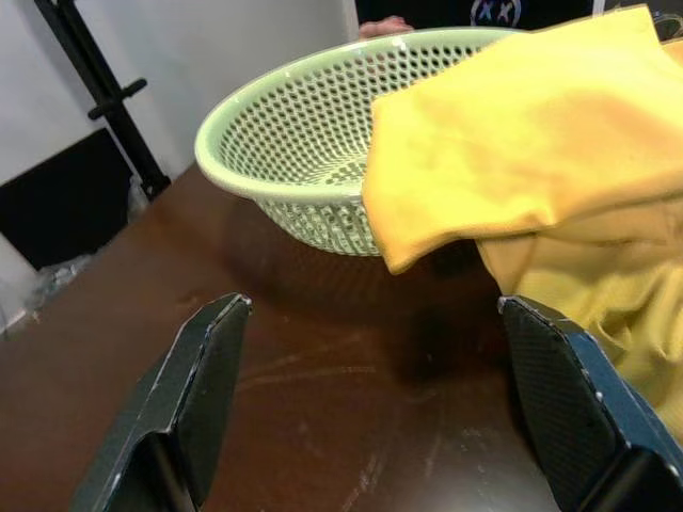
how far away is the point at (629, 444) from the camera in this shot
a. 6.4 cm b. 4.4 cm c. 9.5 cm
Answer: a
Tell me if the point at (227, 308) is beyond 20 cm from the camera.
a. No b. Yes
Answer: a
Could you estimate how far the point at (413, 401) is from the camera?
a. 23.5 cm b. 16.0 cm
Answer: a
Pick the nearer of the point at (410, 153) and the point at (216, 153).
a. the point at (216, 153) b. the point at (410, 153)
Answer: b
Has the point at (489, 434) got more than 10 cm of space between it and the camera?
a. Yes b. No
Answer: a
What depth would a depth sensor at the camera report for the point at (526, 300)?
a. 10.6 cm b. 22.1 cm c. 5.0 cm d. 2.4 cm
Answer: a
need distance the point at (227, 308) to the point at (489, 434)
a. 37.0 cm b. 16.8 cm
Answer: b
